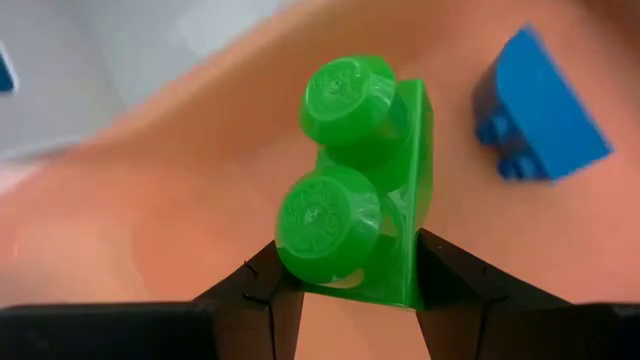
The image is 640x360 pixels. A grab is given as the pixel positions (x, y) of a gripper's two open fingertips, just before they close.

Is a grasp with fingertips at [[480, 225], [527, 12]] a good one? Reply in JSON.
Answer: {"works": true}

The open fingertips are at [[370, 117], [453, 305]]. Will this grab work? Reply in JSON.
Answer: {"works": false, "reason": "misses"}

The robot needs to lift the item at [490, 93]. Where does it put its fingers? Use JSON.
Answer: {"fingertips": [[448, 182], [570, 49]]}

